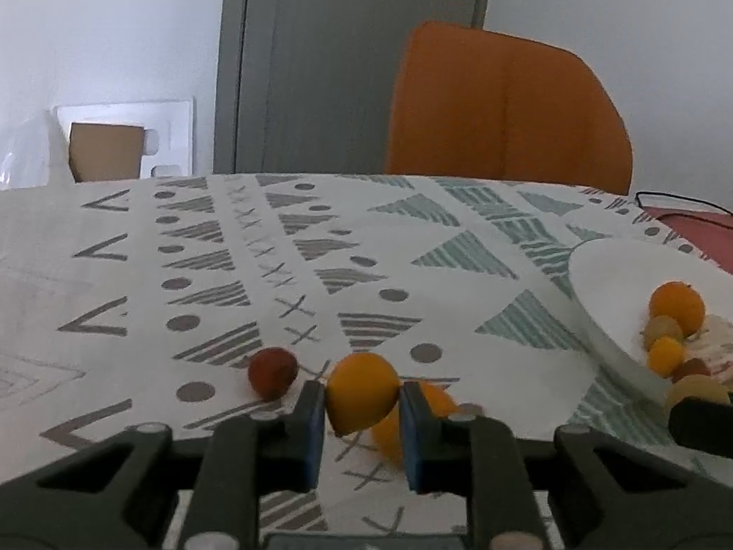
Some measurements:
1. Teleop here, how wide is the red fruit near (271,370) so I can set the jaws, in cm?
Roughly 2.5 cm
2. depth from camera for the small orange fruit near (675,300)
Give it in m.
Roughly 0.314 m
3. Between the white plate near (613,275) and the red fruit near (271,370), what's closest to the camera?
The red fruit
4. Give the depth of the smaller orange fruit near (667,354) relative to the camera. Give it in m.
Roughly 0.274 m
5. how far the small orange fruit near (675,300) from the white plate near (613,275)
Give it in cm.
Roughly 5.2 cm
